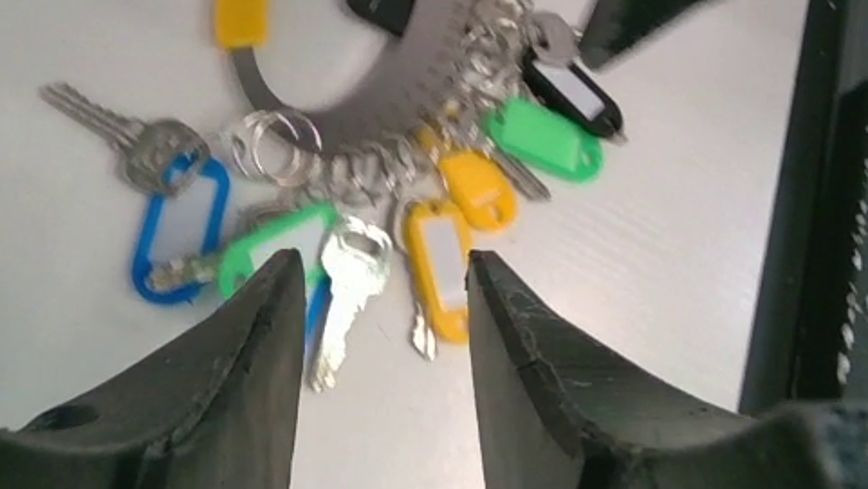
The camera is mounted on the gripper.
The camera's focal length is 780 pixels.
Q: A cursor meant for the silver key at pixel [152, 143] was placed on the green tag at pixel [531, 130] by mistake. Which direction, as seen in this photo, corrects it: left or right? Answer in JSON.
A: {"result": "left"}
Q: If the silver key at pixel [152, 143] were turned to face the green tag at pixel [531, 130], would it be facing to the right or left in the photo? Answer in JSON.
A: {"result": "right"}
